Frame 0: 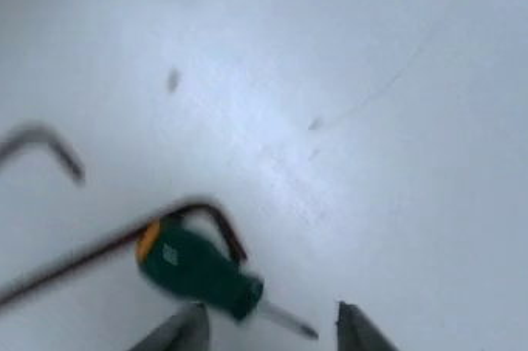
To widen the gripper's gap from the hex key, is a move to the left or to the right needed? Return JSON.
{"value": "right"}
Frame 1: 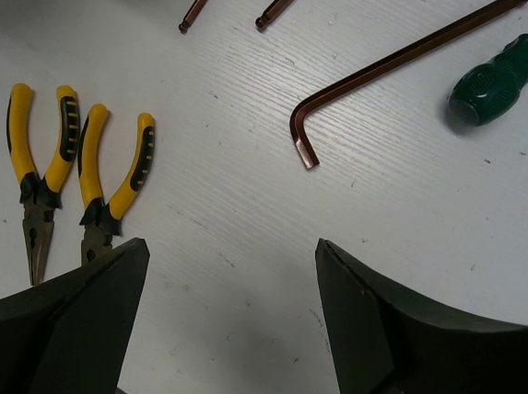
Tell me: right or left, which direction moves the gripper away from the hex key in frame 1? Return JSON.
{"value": "left"}
